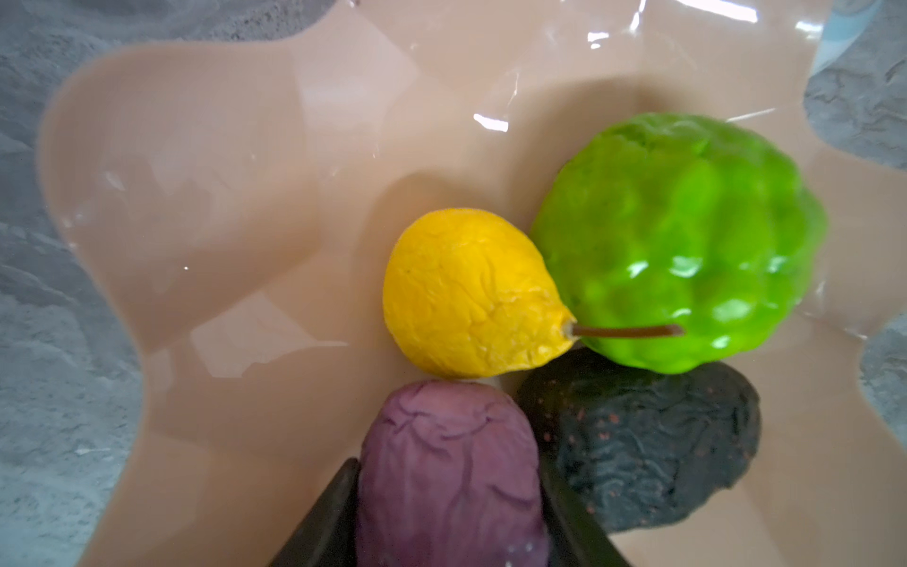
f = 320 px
If this photo were mirrored horizontally, on which side of the bumpy green ball would the gripper appear, right or left?
Answer: Right
Measuring sideways from the bumpy green ball, which edge of the frame, right or left, could a ruler reach only in the longest distance?
Answer: Left
Turning the photo upside down by spinning it 180 degrees, on which side would the fruit bowl at 241,168 appear, left or right?
Answer: Right
